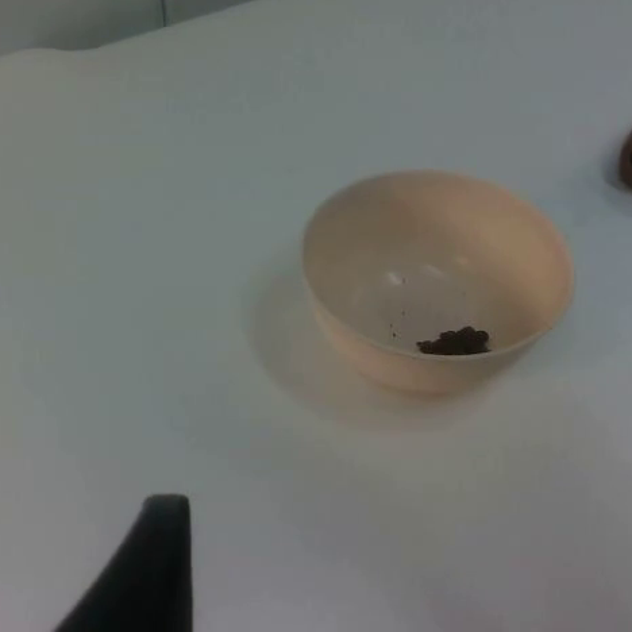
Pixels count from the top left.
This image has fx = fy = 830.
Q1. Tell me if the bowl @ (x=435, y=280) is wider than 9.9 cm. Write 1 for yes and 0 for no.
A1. 1

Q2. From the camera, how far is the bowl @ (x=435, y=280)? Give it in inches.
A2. 21

